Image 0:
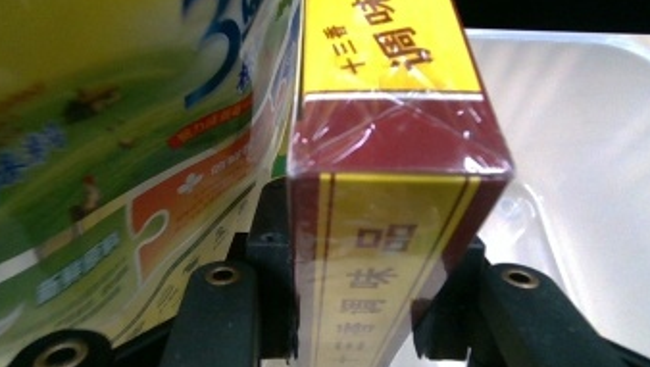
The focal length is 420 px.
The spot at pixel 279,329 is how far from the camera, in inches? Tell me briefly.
Looks like 3.1 inches.
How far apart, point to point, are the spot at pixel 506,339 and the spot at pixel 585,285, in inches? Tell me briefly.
approx 6.8 inches
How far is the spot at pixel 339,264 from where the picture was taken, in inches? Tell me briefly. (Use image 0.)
2.4 inches.
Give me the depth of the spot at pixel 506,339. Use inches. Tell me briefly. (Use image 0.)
About 2.4 inches from the camera.
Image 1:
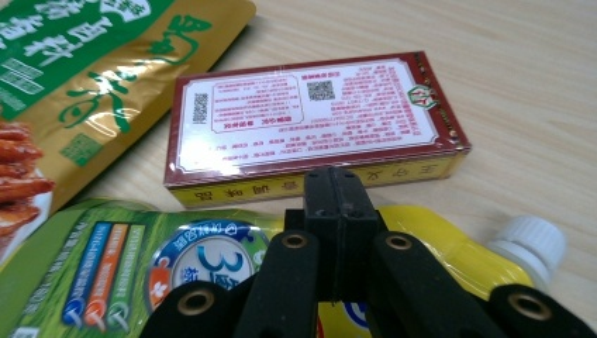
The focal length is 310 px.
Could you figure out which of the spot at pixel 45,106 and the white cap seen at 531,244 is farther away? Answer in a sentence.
The spot at pixel 45,106, it's more distant.
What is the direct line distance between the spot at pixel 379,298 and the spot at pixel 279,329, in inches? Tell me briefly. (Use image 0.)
About 0.9 inches apart.
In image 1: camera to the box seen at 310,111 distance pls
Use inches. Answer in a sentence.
That's 5.1 inches.
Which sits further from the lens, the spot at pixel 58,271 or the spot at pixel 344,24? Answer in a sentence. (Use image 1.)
That would be the spot at pixel 344,24.
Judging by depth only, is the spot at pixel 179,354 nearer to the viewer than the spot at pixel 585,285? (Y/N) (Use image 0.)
Y
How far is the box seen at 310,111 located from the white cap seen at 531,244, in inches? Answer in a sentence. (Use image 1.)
They're about 3.9 inches apart.
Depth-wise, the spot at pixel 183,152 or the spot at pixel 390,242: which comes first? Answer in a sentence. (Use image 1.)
The closer one is the spot at pixel 390,242.
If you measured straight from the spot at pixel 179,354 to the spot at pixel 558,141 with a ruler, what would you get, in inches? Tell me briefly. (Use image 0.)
Around 8.4 inches.
